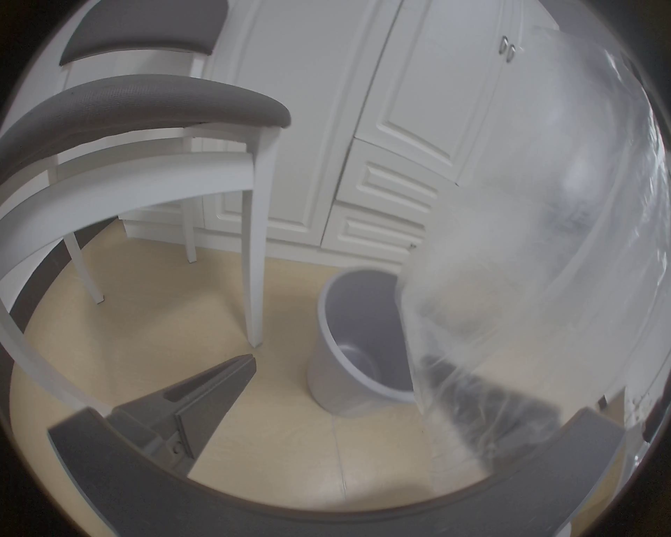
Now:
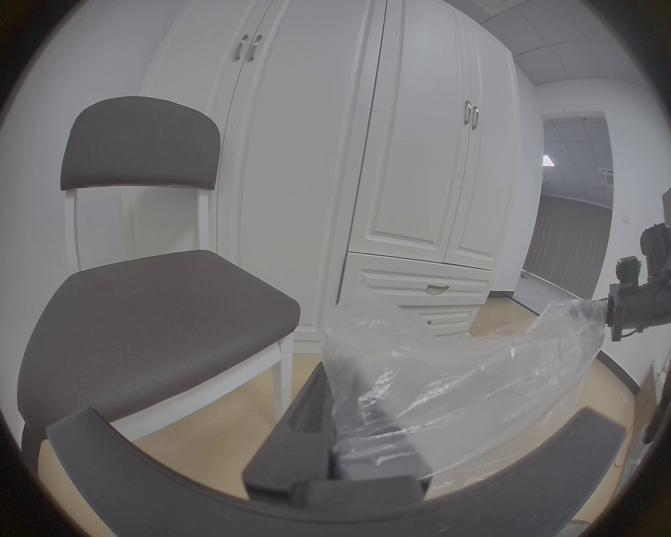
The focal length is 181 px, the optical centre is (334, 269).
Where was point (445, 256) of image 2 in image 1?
[458, 177]
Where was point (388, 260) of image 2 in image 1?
[398, 158]
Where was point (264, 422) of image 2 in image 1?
[232, 323]
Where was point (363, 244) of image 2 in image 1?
[373, 134]
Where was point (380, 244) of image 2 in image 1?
[391, 138]
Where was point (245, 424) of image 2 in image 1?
[211, 325]
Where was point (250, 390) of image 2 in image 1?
[223, 289]
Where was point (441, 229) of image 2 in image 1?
[460, 145]
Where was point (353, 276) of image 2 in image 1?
[356, 168]
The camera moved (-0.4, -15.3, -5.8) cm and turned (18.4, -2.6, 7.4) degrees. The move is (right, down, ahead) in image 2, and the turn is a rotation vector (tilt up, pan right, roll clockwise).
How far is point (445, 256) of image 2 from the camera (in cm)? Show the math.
In image 1: (458, 177)
Lens distortion: too large to triangulate
Depth ≈ 64.3 cm
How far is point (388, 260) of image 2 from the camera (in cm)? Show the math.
In image 1: (398, 158)
Lens distortion: too large to triangulate
Depth ≈ 58.9 cm
